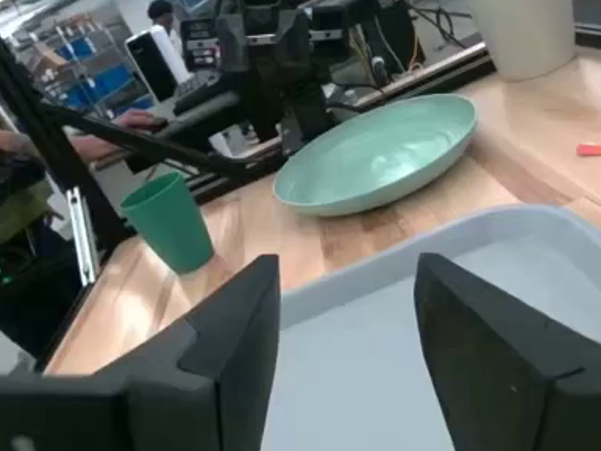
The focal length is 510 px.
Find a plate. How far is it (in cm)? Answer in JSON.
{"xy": [380, 155], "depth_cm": 63.3}
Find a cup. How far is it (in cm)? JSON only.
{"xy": [161, 211], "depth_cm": 54.2}
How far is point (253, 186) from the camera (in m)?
0.758
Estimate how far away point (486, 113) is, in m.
0.611
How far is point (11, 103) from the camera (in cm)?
69.1
